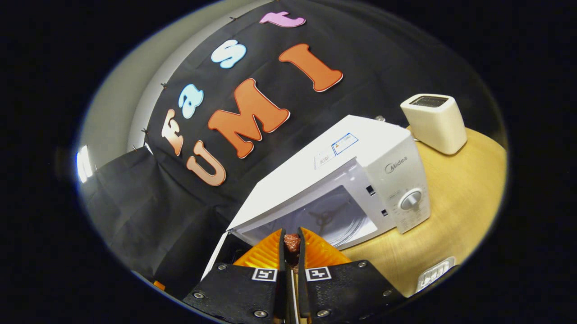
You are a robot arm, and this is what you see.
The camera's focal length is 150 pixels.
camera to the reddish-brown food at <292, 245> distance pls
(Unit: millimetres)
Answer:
107 millimetres
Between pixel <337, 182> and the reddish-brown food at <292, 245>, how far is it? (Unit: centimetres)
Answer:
12.5 centimetres
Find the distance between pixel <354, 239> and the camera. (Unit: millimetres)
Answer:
273 millimetres
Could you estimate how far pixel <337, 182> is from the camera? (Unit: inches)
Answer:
7.8 inches
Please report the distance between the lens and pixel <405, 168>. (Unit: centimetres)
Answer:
14.5 centimetres
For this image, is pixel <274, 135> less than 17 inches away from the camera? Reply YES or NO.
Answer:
NO
